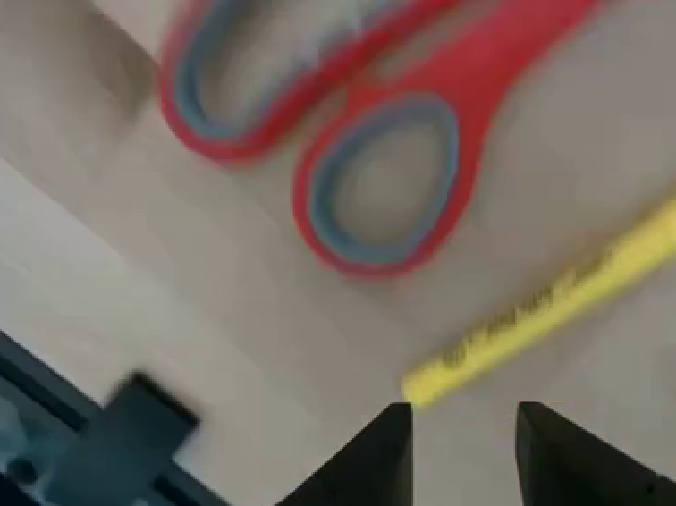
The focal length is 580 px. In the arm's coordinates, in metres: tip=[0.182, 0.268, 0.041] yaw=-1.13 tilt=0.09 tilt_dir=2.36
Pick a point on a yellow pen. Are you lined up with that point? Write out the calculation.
Yellow pen: at (673, 215)
Going straight down, the gripper lands at: (462, 325)
Gap right in the picture ≈ 0.049 m
Gap up in the picture ≈ 0.031 m
Picture right, in the arm's axes = (cos(yaw), sin(yaw)) = (cos(-1.13), sin(-1.13)) = (0.427, -0.904)
Picture up, in the arm's axes = (-sin(yaw), cos(yaw)) = (0.904, 0.427)
Move = gap right × picture right + gap up × picture up = 0.049 × (0.427, -0.904) + 0.031 × (0.904, 0.427) = (0.049, -0.031) m
Goal = tip + move = (0.182, 0.268) + (0.049, -0.031) = (0.231, 0.237) m
Distance to move = √(0.049² + (-0.031)²) = 0.058 m
Lined up (within 0.02 m)? 0.058 ≥ 0.02, so no
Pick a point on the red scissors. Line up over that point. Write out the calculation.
Red scissors: at (353, 108)
Going straight down, the gripper lands at: (462, 325)
Gap right in the picture ≈ -0.026 m
Gap up in the picture ≈ 0.054 m
Picture right, in the arm's axes = (cos(yaw), sin(yaw)) = (cos(-1.13), sin(-1.13)) = (0.427, -0.904)
Picture up, in the arm's axes = (-sin(yaw), cos(yaw)) = (0.904, 0.427)
Move = gap right × picture right + gap up × picture up = -0.026 × (0.427, -0.904) + 0.054 × (0.904, 0.427) = (0.038, 0.047) m
Goal = tip + move = (0.182, 0.268) + (0.038, 0.047) = (0.220, 0.315) m
Distance to move = √(0.038² + 0.047²) = 0.060 m
Lined up already (within 0.02 m)? 0.060 ≥ 0.02, so no
